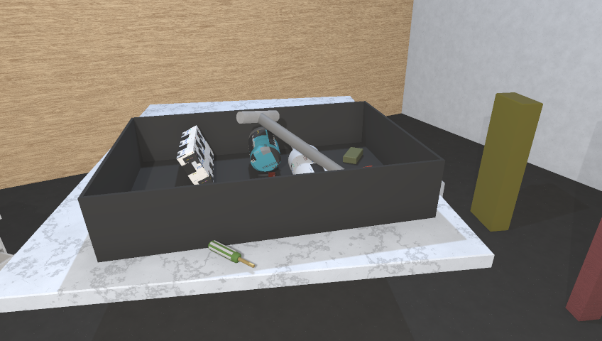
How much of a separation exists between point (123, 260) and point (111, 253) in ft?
0.07

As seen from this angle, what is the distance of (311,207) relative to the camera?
0.64 meters

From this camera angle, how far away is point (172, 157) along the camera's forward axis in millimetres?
963

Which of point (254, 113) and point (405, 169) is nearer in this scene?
point (405, 169)

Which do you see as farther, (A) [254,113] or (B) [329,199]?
(A) [254,113]

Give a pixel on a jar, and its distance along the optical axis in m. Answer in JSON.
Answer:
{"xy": [263, 150], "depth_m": 0.831}

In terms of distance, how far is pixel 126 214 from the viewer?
1.902 feet

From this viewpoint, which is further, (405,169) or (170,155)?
(170,155)

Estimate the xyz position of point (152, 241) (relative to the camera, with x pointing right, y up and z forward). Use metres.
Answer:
(-0.244, -0.117, 0.610)

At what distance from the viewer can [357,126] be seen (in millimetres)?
1032

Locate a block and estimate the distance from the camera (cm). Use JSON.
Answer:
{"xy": [353, 155], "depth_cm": 92.6}

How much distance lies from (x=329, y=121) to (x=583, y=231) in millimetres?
2010

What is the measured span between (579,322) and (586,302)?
4.31 inches

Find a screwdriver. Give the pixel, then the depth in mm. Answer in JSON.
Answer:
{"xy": [227, 253], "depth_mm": 599}

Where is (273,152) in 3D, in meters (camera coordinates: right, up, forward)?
(-0.062, 0.041, 0.838)

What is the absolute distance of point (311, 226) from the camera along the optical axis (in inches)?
26.03

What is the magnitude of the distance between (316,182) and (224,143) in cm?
42.8

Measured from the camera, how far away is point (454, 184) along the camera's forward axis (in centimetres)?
270.3

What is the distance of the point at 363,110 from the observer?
3.324 feet

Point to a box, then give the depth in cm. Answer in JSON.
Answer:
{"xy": [196, 156], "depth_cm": 78.0}

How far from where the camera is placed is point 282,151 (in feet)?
3.29
